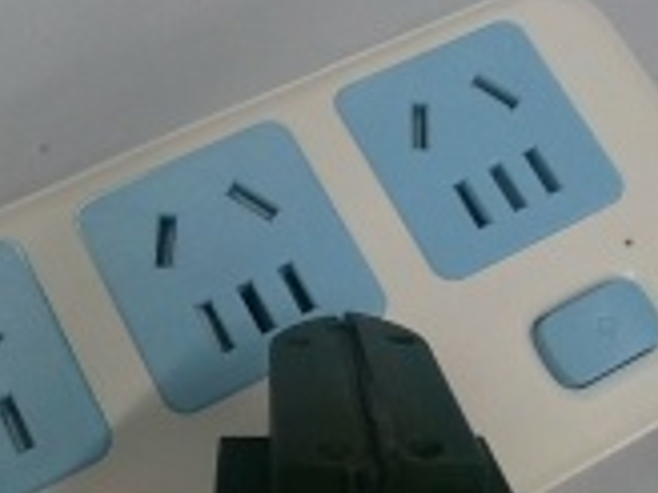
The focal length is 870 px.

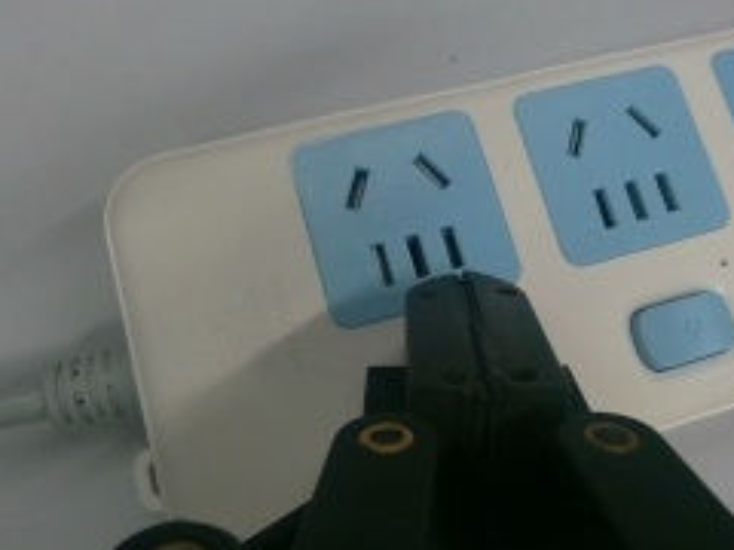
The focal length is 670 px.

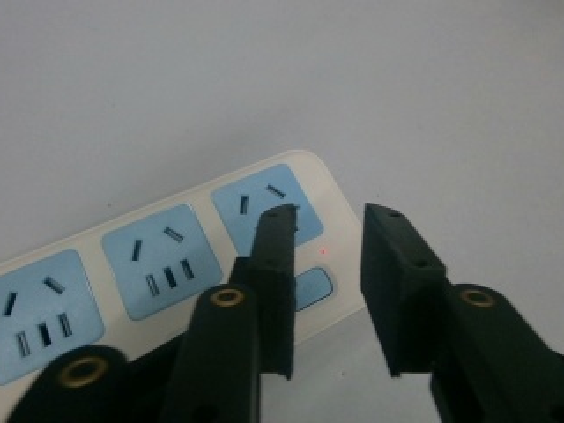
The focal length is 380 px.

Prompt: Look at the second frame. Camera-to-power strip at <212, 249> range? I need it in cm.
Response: 11.4

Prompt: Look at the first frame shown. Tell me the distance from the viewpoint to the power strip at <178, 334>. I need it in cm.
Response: 11.8

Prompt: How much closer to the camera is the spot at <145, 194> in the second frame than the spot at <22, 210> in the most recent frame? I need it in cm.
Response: 5.6

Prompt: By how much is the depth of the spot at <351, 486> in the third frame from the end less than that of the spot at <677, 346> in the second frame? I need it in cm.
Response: 3.9

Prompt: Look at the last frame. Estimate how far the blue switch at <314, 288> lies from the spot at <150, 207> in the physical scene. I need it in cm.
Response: 6.9

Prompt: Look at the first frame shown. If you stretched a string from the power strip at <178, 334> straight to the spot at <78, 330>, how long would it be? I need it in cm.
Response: 1.4

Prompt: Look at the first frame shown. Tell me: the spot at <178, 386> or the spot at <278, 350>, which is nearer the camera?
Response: spot at <278, 350>

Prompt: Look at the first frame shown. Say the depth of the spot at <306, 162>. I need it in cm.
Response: 13.0

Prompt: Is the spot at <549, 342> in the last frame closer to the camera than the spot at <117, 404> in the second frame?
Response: No

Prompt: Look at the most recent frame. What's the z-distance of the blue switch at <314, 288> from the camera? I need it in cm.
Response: 14.2

